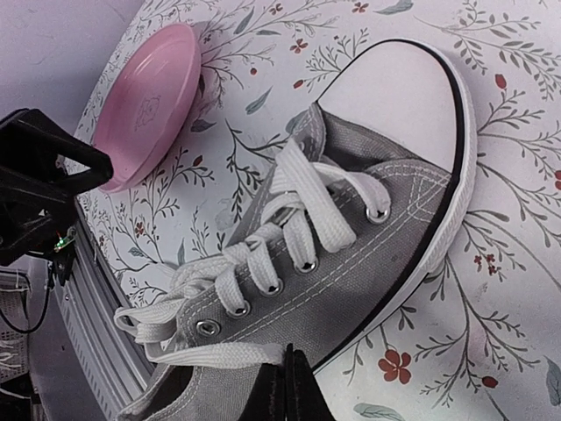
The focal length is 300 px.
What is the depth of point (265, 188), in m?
0.132
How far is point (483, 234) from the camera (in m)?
0.116
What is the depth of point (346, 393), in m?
0.135
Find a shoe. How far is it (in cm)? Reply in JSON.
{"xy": [355, 215], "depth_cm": 10.6}
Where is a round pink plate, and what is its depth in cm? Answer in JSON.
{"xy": [149, 101], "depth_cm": 29.8}
